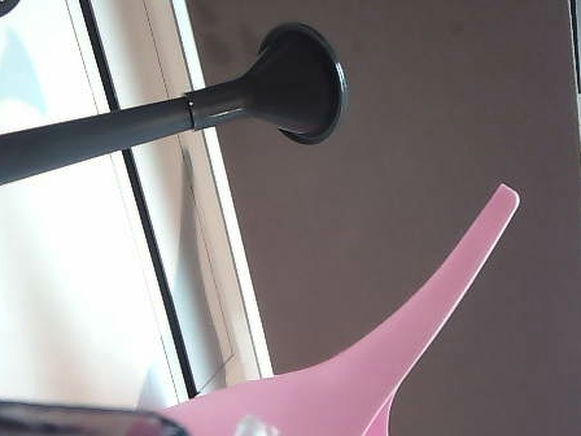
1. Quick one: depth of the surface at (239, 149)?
23.7in.
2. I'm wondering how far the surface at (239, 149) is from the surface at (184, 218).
3.6in.
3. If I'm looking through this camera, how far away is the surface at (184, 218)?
22.3in.
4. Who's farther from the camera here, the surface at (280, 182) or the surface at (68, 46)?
The surface at (280, 182).
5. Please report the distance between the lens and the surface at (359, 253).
22.7in.
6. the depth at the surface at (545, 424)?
21.6in.
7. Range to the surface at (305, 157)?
22.6in.
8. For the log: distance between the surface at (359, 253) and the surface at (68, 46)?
12.4in.
